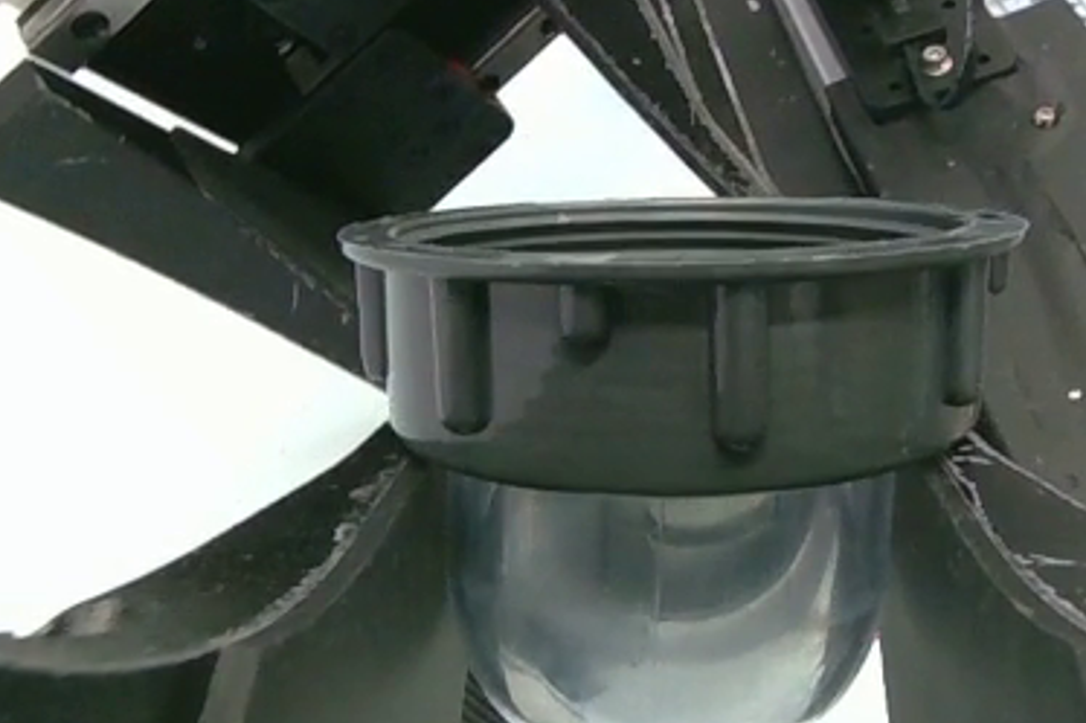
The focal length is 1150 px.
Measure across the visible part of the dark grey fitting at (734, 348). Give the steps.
Physical span: about 6.1 cm
Opposite edges: (364, 348), (982, 348)
Apparent span = 982 - 364 = 618 px
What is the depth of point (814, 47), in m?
0.514
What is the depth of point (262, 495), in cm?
43.1
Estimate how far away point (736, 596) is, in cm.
10.6
